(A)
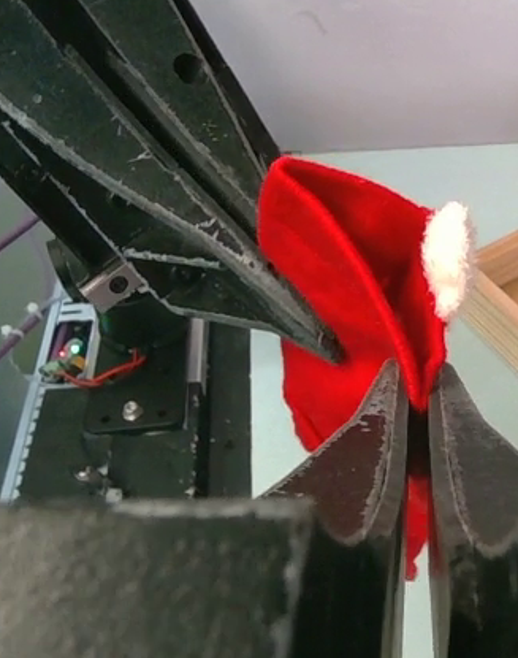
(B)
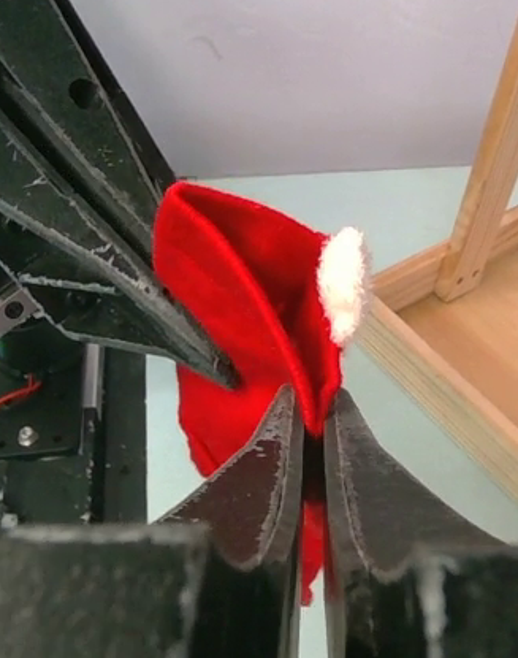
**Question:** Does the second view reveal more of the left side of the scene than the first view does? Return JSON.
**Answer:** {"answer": "no"}

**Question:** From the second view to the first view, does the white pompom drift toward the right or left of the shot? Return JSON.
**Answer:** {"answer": "right"}

